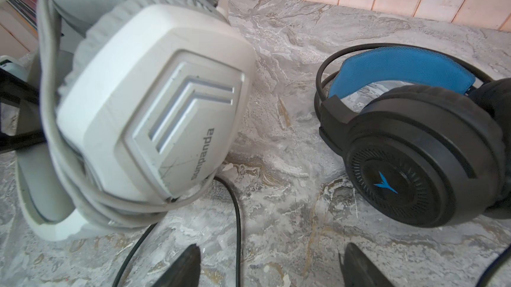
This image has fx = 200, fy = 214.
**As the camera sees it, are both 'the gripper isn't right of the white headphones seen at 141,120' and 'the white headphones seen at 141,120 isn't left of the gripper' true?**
no

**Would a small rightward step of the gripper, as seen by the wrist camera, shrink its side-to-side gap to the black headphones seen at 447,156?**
yes

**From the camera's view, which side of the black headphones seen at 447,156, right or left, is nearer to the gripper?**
left

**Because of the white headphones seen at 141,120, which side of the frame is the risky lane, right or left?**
left

